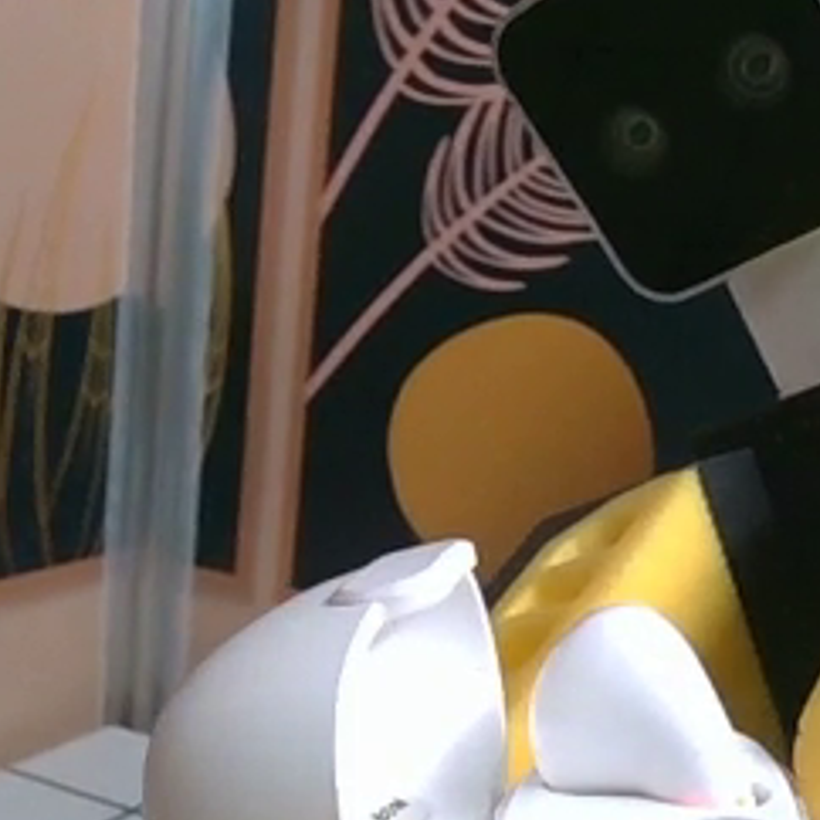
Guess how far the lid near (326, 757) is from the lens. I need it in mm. Roughly 67 mm from the viewpoint.
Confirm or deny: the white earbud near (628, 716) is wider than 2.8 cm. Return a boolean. False
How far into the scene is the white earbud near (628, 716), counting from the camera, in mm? Roughly 82 mm.
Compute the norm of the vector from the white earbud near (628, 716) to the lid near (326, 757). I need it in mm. 21 mm or so.
